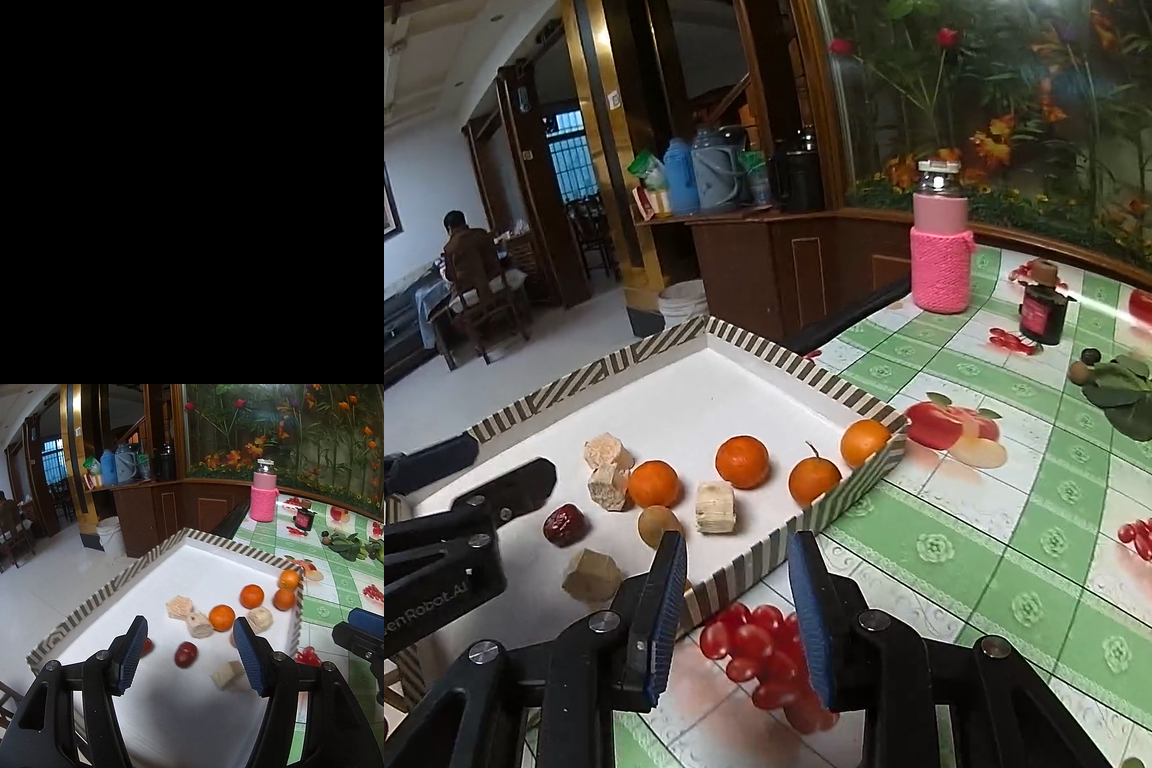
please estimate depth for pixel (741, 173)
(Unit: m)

about 1.462 m

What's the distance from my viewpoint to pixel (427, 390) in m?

about 2.448 m

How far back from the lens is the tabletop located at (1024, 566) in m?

about 0.182 m

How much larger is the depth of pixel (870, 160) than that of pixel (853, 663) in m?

about 1.220 m

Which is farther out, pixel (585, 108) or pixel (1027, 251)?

pixel (585, 108)

